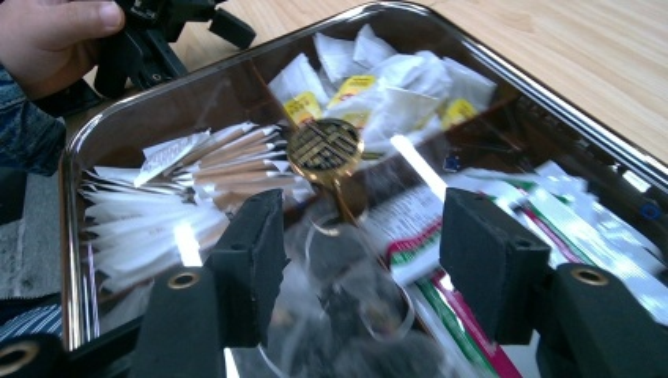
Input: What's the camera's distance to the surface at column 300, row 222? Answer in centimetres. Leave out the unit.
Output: 16.3
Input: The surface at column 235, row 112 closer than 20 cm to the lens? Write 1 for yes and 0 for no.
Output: 0
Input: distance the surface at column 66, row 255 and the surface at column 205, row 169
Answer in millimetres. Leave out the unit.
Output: 78
